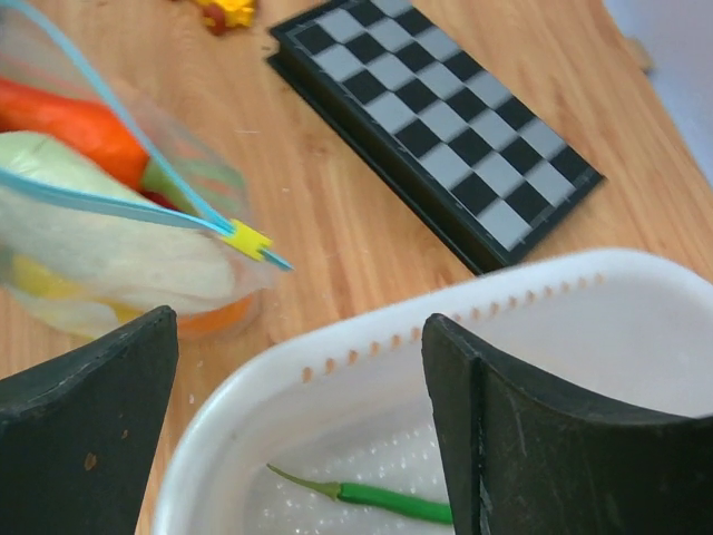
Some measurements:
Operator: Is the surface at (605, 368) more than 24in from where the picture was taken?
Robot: no
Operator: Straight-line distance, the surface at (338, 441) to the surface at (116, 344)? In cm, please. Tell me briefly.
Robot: Going straight from the surface at (338, 441) to the surface at (116, 344) covers 27.0cm.
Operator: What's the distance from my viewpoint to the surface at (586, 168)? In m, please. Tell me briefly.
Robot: Looking through the camera, the surface at (586, 168) is about 0.468m away.
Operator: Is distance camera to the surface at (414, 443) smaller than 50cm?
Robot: yes
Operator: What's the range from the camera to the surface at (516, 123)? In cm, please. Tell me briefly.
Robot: In camera coordinates, the surface at (516, 123) has a depth of 47.0cm.
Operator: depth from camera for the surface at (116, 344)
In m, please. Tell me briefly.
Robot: The distance from the camera to the surface at (116, 344) is 0.108m.
